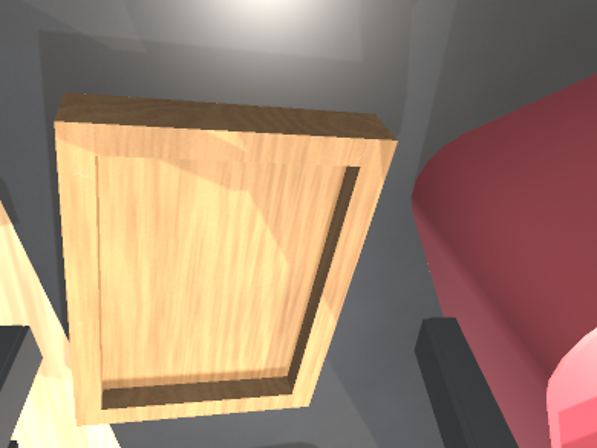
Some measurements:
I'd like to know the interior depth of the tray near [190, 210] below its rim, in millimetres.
Approximately 8 mm
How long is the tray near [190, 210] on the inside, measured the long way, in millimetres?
Approximately 100 mm
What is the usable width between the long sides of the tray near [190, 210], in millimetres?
Approximately 68 mm
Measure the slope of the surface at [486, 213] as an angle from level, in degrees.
Approximately 90 degrees
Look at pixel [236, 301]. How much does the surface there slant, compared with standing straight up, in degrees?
Approximately 90 degrees
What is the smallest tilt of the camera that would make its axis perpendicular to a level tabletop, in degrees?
Approximately 41 degrees
